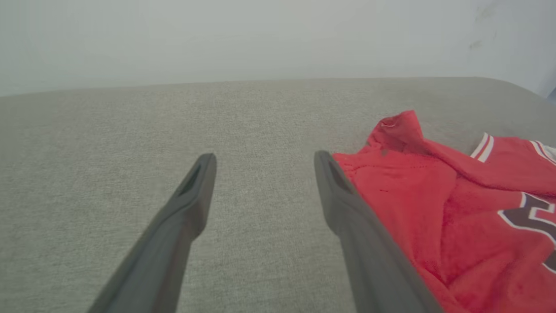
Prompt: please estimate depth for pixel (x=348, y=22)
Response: 543 millimetres.

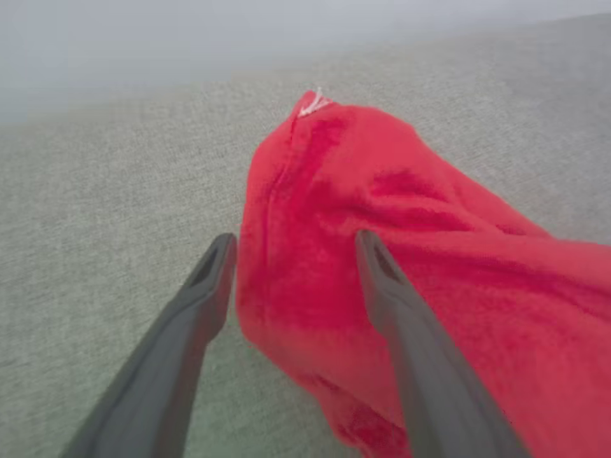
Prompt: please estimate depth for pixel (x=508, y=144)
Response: 186 millimetres.

